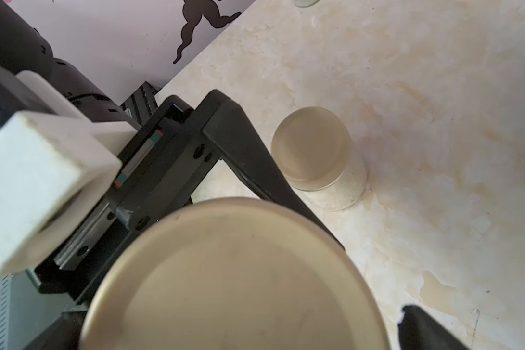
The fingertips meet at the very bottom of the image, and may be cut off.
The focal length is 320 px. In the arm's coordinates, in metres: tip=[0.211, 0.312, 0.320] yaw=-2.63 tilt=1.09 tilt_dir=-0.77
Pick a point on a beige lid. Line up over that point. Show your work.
Beige lid: pixel (235, 339)
Where the gripper would land: (243, 329)
Offset right in the image ≈ 0.000 m
Offset up in the image ≈ -0.002 m
Image right, in the arm's axes = (cos(yaw), sin(yaw)) = (cos(-2.63), sin(-2.63)) = (-0.872, -0.490)
Image up, in the arm's axes = (-sin(yaw), cos(yaw)) = (0.490, -0.872)
Move = offset right × image right + offset up × image up = 0.000 × (-0.872, -0.490) + (-0.002) × (0.490, -0.872) = (-0.001, 0.002) m
Goal = tip + move = (0.211, 0.312) + (-0.001, 0.002) = (0.210, 0.314) m
Length of the move = √((-0.001)² + 0.002²) = 0.002 m
Lined up before the move (within 0.02 m)? 0.002 < 0.02, so yes
